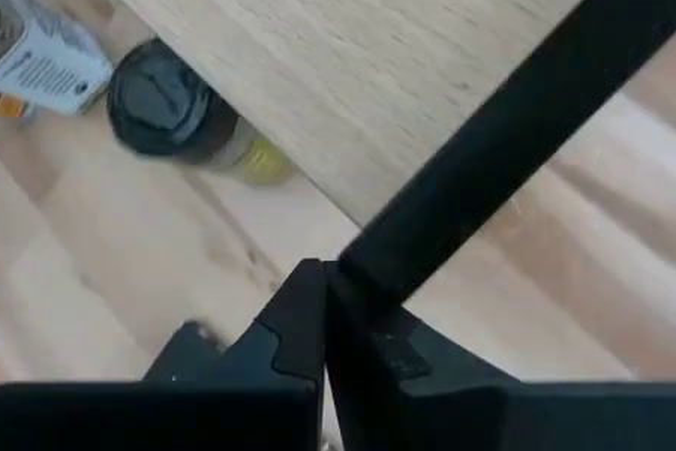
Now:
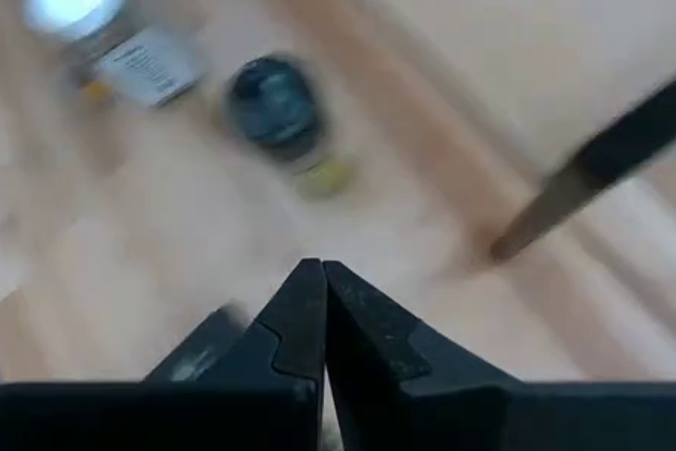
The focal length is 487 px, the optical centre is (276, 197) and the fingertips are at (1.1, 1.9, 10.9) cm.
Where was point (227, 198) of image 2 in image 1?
[168, 202]
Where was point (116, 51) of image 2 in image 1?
[2, 64]
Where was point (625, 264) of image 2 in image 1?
[629, 204]
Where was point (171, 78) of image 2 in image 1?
[81, 79]
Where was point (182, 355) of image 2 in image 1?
[164, 367]
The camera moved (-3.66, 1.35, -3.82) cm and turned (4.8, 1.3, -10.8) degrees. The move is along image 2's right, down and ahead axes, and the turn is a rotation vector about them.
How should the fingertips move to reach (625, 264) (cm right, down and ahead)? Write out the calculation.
Same point in image 1: (629, 204)
Lens distortion: small
Corrected for the turn = (629, 204) rotated by (-4.8, -1.3, 10.8) degrees = (605, 309)
Disparity in y = 309 − 264 = 45 px
Pixels from centre = 309 − 197 = 112 px
Depth = (focal length × move down − pixels from centre × move ahead) ÷ disparity = (487 × 1.35 − 112 × (-3.82)) ÷ 45 = (657.45 − (-427.84)) ÷ 45 = 1085.29 ÷ 45 = 24.1 cm
Right of the camera ≈ 17.5 cm
Down from the camera ≈ 3.3 cm
Offset = (right, down, depth) − fingertips = (17.5, 3.3, 24.1) − (1.1, 1.9, 10.9) = (16.4, 1.4, 13.2) cm
Is that point where the fingertips would close? no
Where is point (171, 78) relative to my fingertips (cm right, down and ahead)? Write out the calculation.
Same point in image 1: (81, 79)
Lens distortion: small
Corrected for the turn = (81, 79) rotated by (-4.8, -1.3, 10.8) degrees = (94, 86)
Disparity in x = 94 − 171 = -77 px
Pixels from centre = 94 − 276 = -182 px
Depth = (focal length × move right − pixels from centre × move ahead) ÷ disparity = (487 × (-3.66) − (-182) × (-3.82)) ÷ (-77) = (-1782.42 − 695.24) ÷ (-77) = -2477.66 ÷ (-77) = 32.2 cm
Right of the camera = (x − centre x) × depth ÷ focal length = (171 − 276) × 32.2 ÷ 487 = -6.9 cm
Down from the camera = (y − centre y) × depth ÷ focal length = (78 − 197) × 32.2 ÷ 487 = -7.9 cm
Offset = (right, down, depth) − fingertips = (-6.9, -7.9, 32.2) − (1.1, 1.9, 10.9) = (-8.0, -9.8, 21.3) cm
Is that point where the fingertips would close? no
